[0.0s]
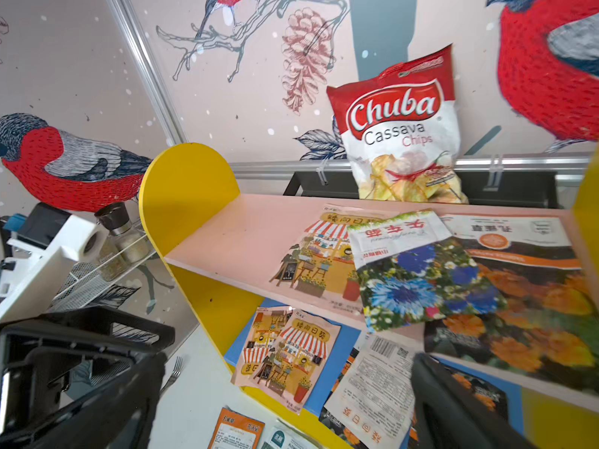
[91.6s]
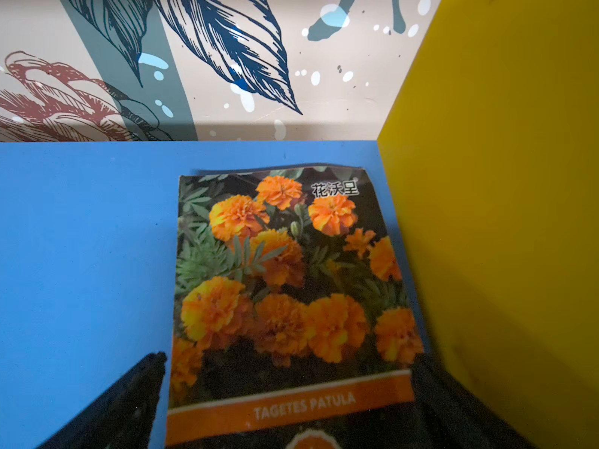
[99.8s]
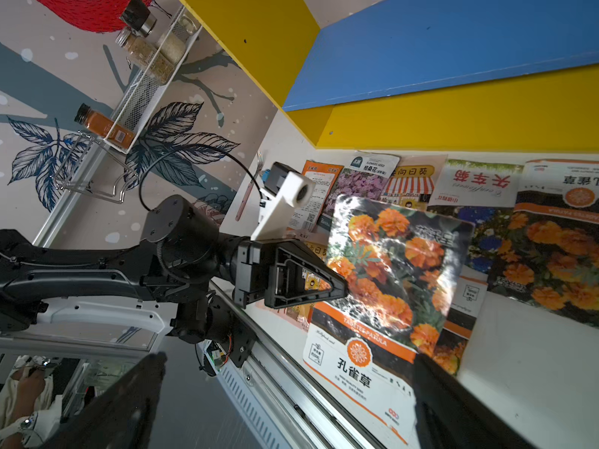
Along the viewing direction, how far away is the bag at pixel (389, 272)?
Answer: 0.222 meters.
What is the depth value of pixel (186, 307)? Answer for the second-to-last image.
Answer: 0.112 meters.
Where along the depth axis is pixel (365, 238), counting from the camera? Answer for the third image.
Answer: 0.232 meters.
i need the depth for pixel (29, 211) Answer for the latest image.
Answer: 0.546 meters.
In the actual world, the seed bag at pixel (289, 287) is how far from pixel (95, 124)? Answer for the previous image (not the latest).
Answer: 0.353 meters.
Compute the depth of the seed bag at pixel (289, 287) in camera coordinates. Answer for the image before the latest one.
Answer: 0.123 meters.
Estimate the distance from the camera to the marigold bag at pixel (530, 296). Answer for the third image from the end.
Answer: 0.214 meters.
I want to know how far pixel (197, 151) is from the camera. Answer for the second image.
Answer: 0.155 meters.
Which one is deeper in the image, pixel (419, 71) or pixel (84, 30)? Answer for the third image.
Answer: Pixel (84, 30).
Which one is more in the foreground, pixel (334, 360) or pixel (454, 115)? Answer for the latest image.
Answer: Pixel (334, 360).
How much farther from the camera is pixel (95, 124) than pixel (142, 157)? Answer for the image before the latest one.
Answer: 0.162 meters.
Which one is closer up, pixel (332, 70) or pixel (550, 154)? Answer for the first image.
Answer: Pixel (550, 154).
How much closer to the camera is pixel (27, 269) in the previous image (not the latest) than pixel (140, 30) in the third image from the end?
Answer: 0.480 meters.
